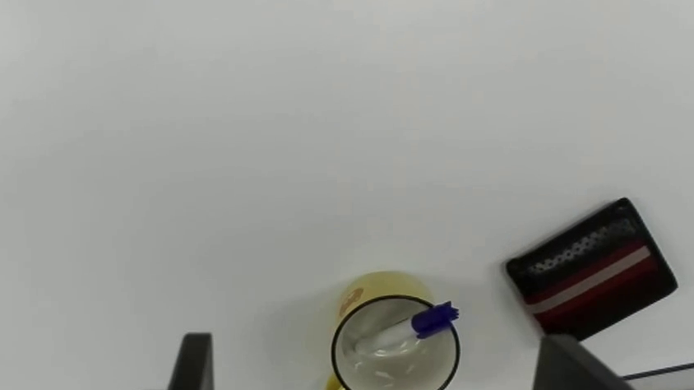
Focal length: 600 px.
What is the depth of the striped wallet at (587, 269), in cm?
48.7
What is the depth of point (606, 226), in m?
0.483
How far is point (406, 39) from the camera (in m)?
0.465
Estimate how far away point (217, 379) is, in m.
0.583
